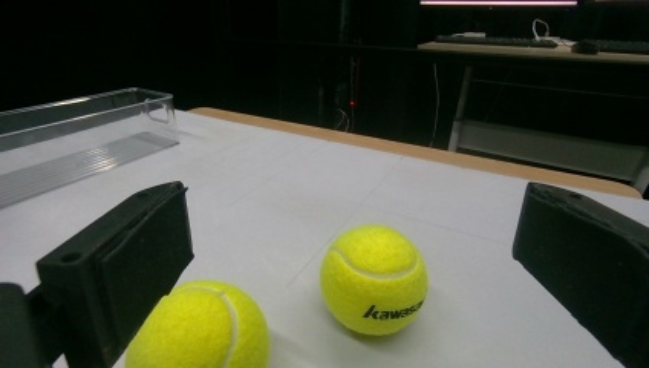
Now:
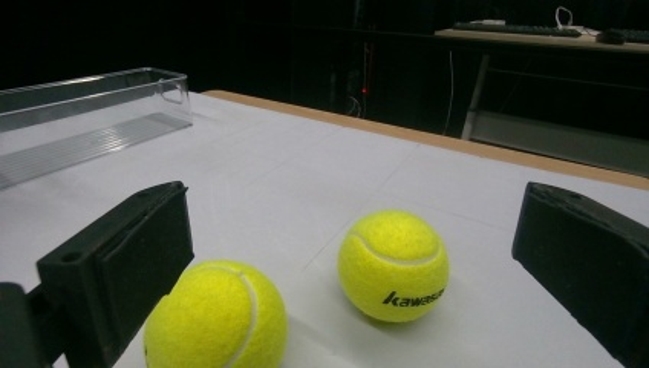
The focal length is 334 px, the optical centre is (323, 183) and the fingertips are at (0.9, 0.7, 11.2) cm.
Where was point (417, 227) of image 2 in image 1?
[394, 241]
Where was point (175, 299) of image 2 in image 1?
[156, 321]
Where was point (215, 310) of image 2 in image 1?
[195, 331]
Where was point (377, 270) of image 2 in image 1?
[356, 285]
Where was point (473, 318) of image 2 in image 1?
[455, 327]
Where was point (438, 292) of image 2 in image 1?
[417, 304]
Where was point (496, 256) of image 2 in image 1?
[480, 266]
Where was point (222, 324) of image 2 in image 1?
[202, 344]
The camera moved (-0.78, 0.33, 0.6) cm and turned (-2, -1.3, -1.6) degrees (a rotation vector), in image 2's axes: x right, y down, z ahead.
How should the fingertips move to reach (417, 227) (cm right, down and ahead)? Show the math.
In image 1: (394, 241)
Lens distortion: small
Corrected for the turn = (394, 241) rotated by (2, 1.3, 1.6) degrees = (400, 231)
Parallax in x = 400 - 417 = -17 px
Pixels from centre = 400 - 323 = 77 px
Depth = (focal length * move right - pixels from centre * move ahead) / parallax = (334 * (-0.78) - 77 * 0.6) / (-17) = (-260.52 - 46.2) / (-17) = -306.72 / (-17) = 18.0 cm
Right of the camera = (x - centre x) * depth / focal length = (417 - 323) * 18.0 / 334 = 5.1 cm
Down from the camera = (y - centre y) * depth / focal length = (227 - 183) * 18.0 / 334 = 2.4 cm
From the fingertips = (right, down, depth) - fingertips = (5.1, 2.4, 18.0) - (0.9, 0.7, 11.2) = (4.2, 1.7, 6.8) cm
Between the fingers? no
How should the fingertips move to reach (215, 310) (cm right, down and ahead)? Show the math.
In image 1: (195, 331)
Lens distortion: small
Corrected for the turn = (195, 331) rotated by (2, 1.3, 1.6) degrees = (202, 313)
Parallax in x = 202 - 215 = -13 px
Pixels from centre = 202 - 323 = -121 px
Depth = (focal length * move right - pixels from centre * move ahead) / parallax = (334 * (-0.78) - (-121) * 0.6) / (-13) = (-260.52 - (-72.6)) / (-13) = -187.92 / (-13) = 14.5 cm
Right of the camera = (x - centre x) * depth / focal length = (215 - 323) * 14.5 / 334 = -4.7 cm
Down from the camera = (y - centre y) * depth / focal length = (310 - 183) * 14.5 / 334 = 5.5 cm
From the fingertips = (right, down, depth) - fingertips = (-4.7, 5.5, 14.5) - (0.9, 0.7, 11.2) = (-5.6, 4.8, 3.3) cm
Between the fingers? no
